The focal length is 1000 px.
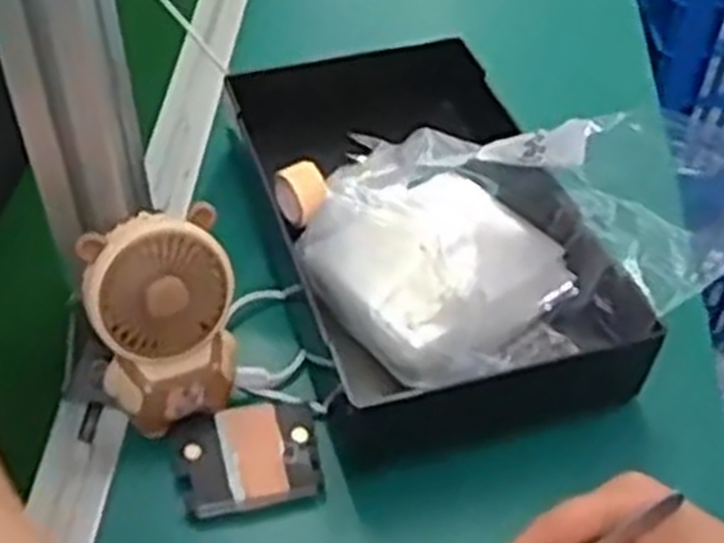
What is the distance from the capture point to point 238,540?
1.565 ft

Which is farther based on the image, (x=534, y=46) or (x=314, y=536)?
(x=534, y=46)

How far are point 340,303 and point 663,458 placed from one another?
6.88 inches

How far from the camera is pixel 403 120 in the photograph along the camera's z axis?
63.7 cm

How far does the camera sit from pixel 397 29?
1.288m

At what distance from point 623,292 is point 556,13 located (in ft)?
2.777

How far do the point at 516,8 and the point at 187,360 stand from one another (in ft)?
3.024

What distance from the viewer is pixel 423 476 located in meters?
0.505

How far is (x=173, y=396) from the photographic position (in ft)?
1.561

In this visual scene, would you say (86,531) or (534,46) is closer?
(86,531)

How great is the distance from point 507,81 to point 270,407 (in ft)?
2.927

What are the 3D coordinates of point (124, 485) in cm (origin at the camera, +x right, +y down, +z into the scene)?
(-11.3, 10.1, 47.6)

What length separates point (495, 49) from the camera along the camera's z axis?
4.250 feet

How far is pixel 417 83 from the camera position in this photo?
2.086ft

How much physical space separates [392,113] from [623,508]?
0.306m

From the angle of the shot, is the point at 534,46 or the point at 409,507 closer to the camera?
the point at 409,507

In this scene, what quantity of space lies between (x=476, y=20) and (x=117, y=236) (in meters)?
0.925

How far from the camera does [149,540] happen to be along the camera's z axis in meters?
0.467

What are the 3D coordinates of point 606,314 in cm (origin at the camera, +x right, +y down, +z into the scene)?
(12.1, 2.1, 51.1)

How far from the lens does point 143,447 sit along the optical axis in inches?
19.23

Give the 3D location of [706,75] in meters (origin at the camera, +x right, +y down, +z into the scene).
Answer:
(0.332, -0.191, 0.978)
